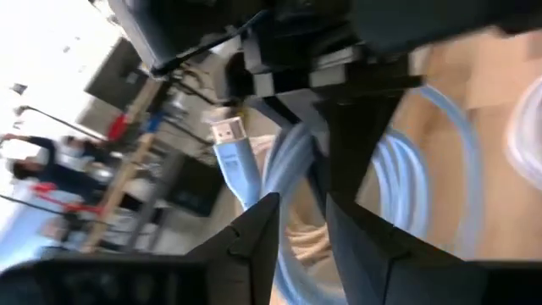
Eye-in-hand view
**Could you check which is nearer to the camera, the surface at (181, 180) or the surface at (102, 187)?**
surface at (181, 180)

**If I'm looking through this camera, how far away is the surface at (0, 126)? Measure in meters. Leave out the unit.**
2.80

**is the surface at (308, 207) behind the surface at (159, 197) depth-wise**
nope

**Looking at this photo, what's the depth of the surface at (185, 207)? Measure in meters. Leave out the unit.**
2.41

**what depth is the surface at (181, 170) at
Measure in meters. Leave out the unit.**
2.43

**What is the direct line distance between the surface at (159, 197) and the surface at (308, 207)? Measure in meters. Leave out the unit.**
2.28

